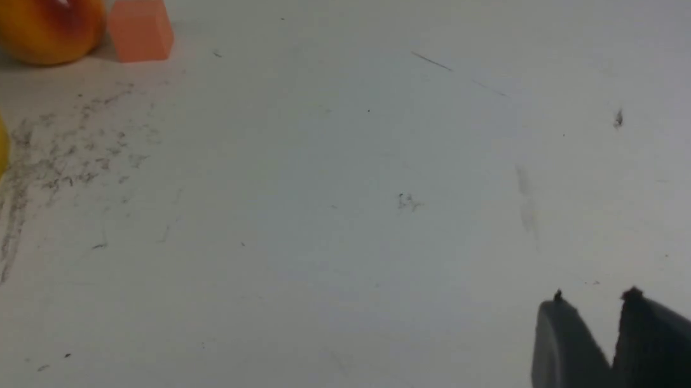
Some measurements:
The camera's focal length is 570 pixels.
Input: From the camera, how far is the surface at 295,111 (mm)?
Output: Maybe 382mm.
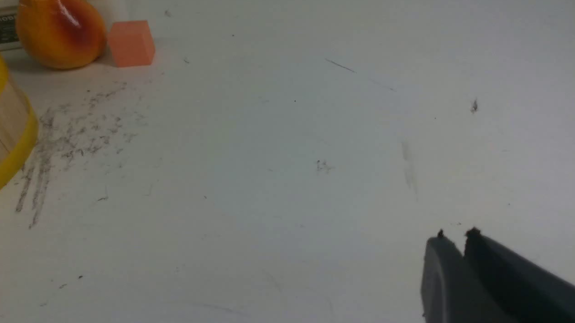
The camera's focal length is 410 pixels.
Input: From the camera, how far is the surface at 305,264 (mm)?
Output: Maybe 251mm.
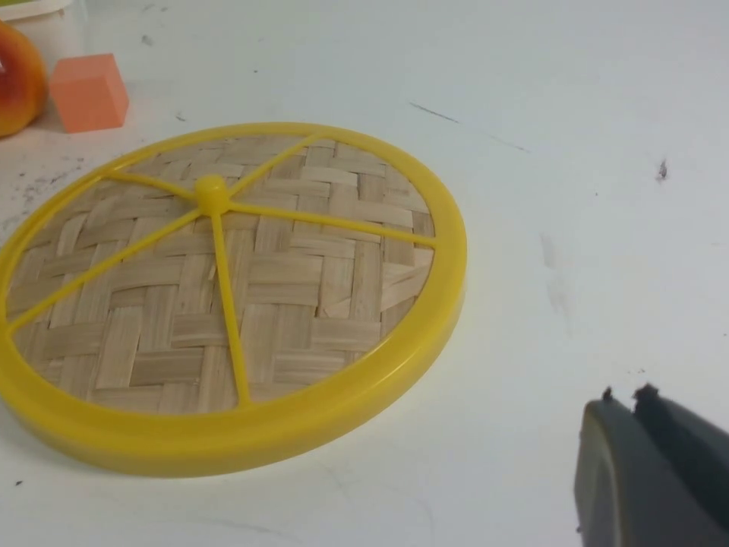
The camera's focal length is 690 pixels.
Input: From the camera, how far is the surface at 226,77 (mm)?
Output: Maybe 476mm.
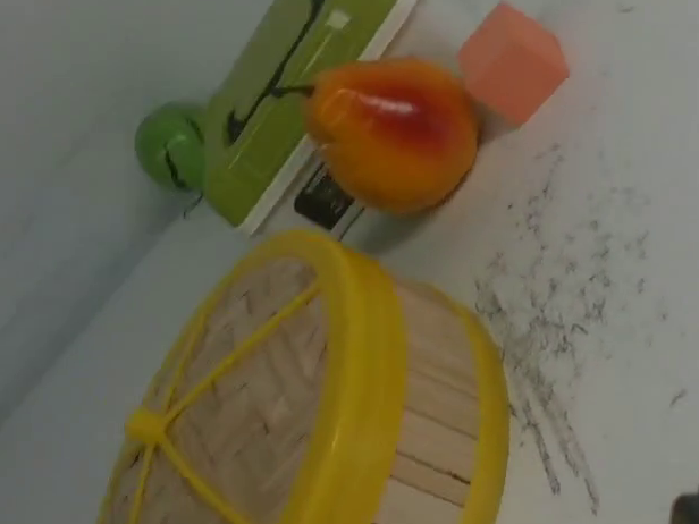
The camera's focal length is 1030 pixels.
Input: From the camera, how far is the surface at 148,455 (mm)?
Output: Maybe 424mm.
